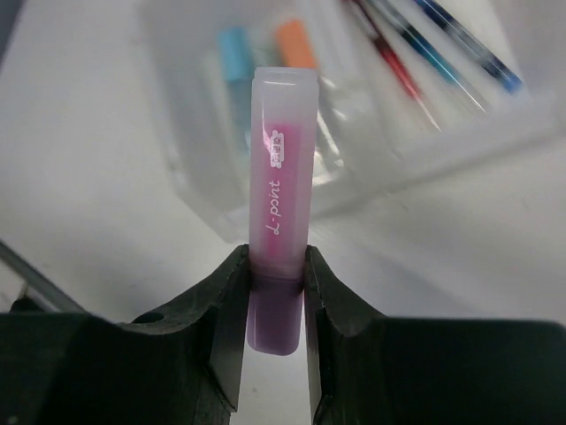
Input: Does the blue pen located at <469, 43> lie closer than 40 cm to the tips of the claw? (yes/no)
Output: Yes
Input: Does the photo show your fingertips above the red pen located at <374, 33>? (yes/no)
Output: No.
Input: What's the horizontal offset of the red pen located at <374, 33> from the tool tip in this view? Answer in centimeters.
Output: It's 6.7 cm right.
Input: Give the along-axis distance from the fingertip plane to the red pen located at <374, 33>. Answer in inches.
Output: About 7.2 in.
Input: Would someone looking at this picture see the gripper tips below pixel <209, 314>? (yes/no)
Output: No.
